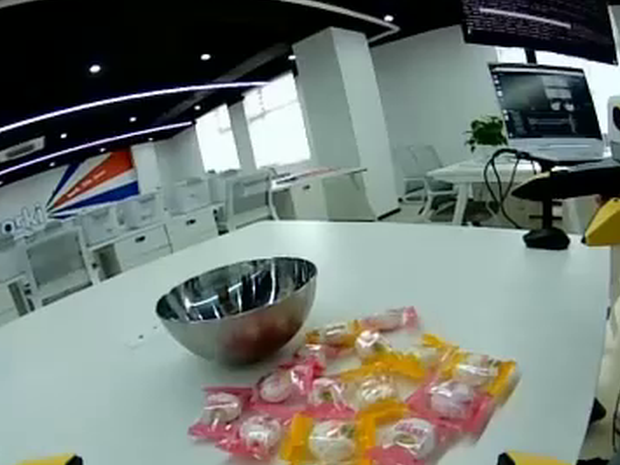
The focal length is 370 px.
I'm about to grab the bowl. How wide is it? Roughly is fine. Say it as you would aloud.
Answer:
One hundred sixty-three millimetres
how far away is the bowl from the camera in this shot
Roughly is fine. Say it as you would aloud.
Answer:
Three hundred fifty-eight millimetres
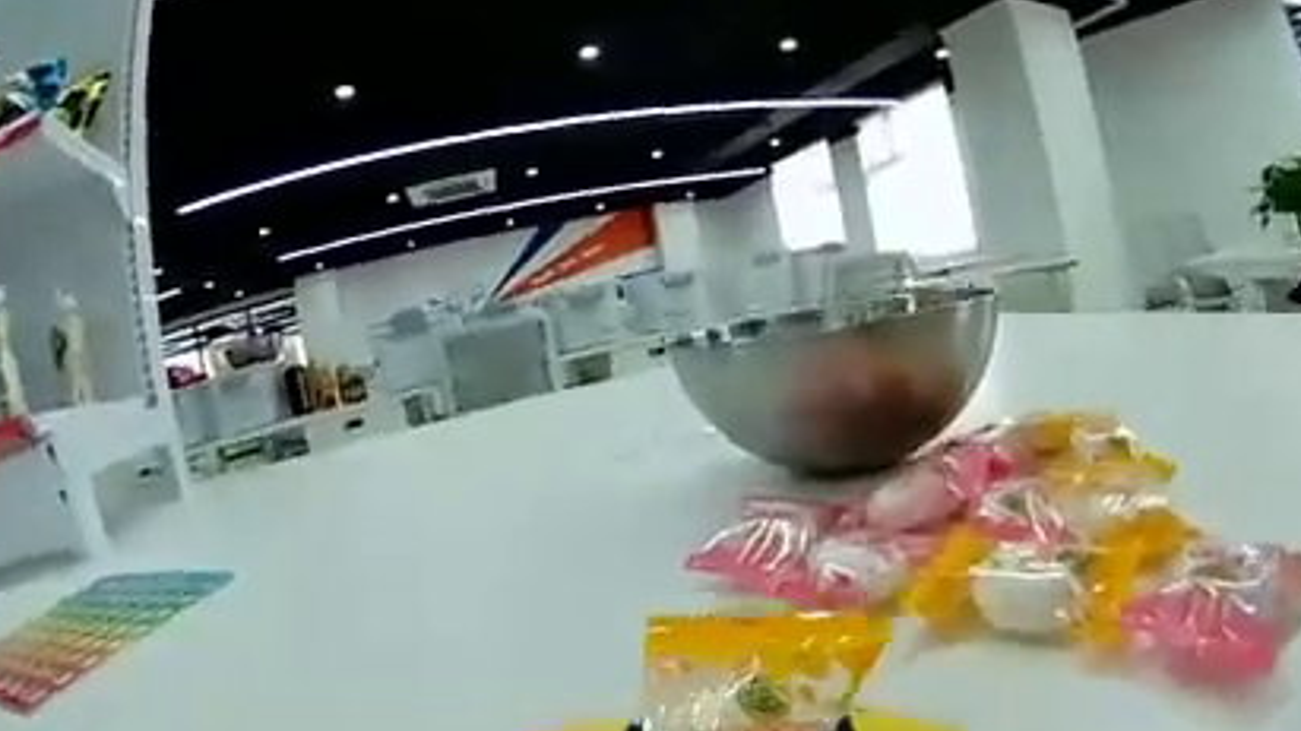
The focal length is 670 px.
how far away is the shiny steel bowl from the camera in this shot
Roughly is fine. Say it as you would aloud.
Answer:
Three hundred thirteen millimetres
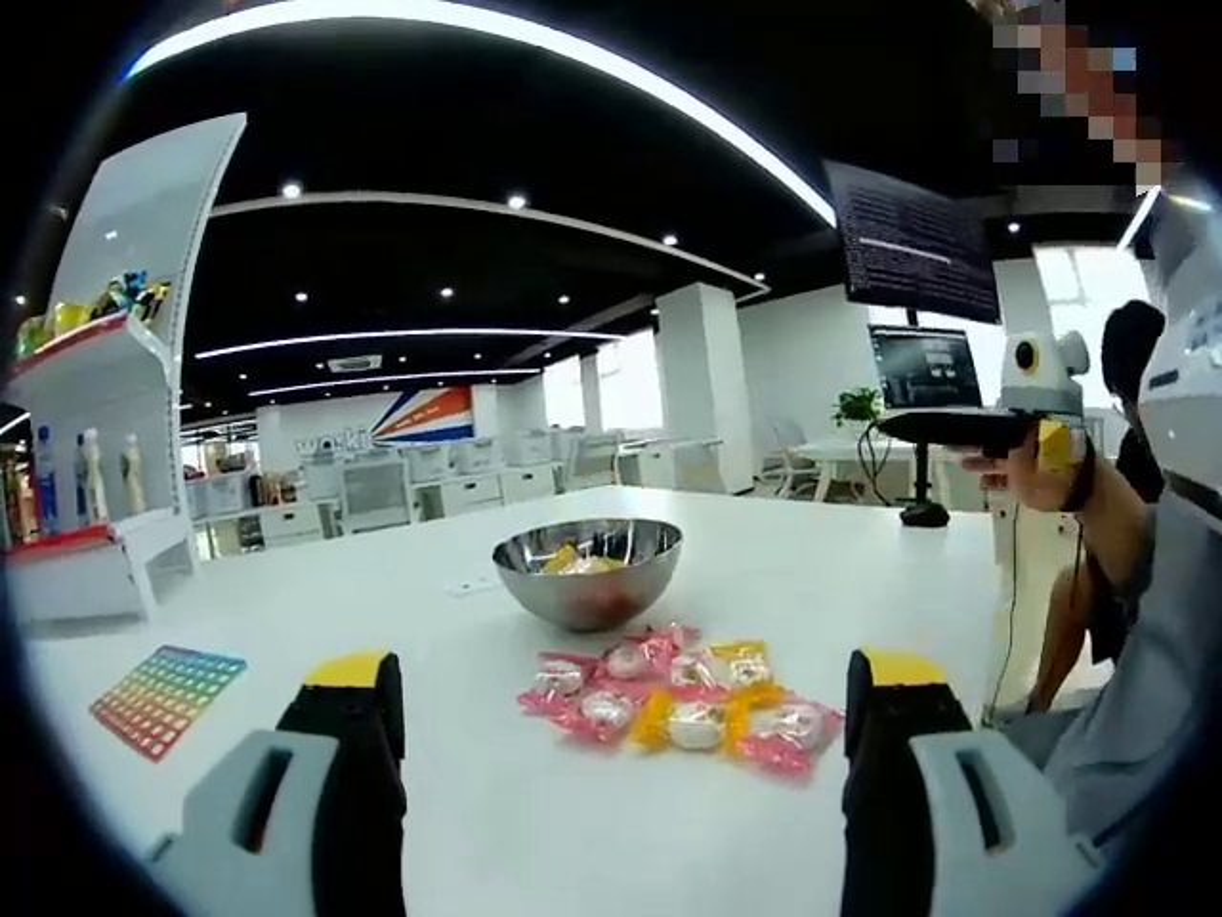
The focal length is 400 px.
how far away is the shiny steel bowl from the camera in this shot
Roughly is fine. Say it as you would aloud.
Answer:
Three hundred thirty-three millimetres
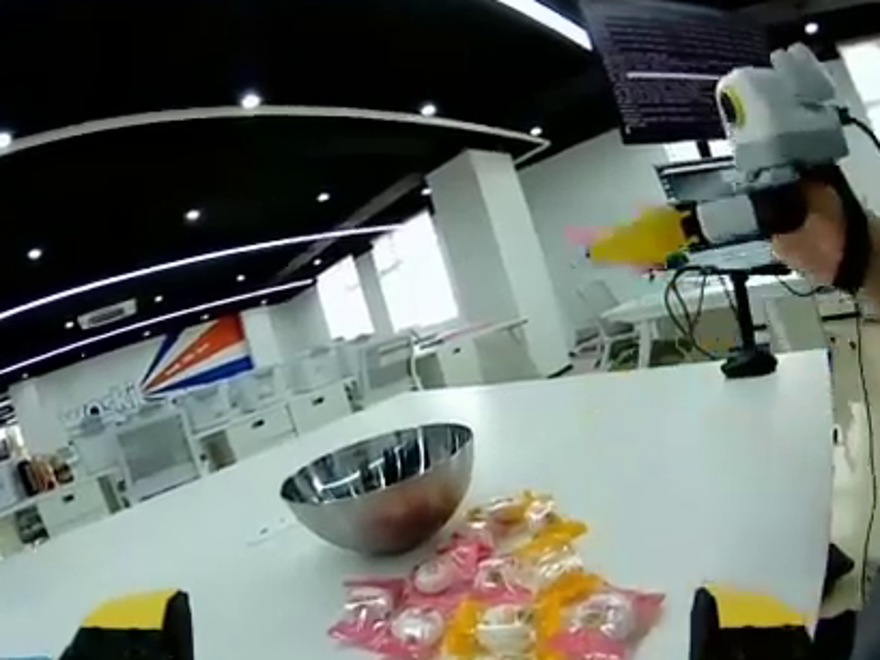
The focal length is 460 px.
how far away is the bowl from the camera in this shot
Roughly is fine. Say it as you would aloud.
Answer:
Three hundred fifty-four millimetres
